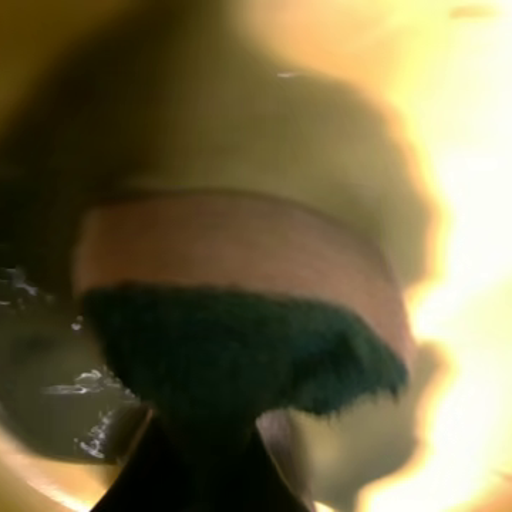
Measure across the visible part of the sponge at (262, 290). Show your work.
True size ≈ 5.2 cm
Edges: (114, 372), (359, 238)
Apparent size = sqrt((359 - 114)^2 + (372 - 238)^2) = 279 px
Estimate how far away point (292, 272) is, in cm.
8.0
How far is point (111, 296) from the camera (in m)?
0.082
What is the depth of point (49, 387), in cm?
9.7
